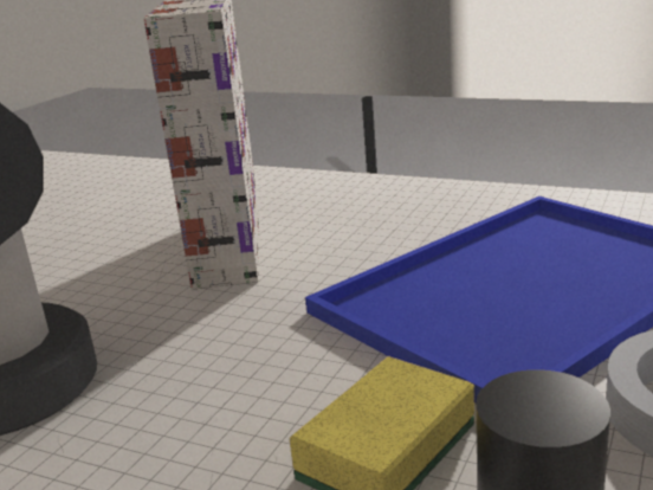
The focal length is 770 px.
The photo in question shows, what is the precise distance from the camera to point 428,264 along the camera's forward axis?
2.020 ft

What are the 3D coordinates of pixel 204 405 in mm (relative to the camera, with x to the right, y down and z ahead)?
(-74, 97, 468)

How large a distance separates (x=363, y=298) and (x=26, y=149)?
0.840 feet

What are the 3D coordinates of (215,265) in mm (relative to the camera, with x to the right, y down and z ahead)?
(-87, 16, 611)

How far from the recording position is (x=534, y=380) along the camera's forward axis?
354 millimetres

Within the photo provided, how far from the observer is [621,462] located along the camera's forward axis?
1.264 feet

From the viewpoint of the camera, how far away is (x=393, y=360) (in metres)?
0.443

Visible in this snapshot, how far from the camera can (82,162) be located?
0.991m

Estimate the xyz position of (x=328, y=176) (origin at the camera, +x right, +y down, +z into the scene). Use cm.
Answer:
(0.2, -7.6, 85.5)

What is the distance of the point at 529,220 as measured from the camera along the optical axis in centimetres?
68.2

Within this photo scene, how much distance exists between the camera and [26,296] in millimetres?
471

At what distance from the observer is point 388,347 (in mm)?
495

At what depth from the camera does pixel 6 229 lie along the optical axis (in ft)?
1.418
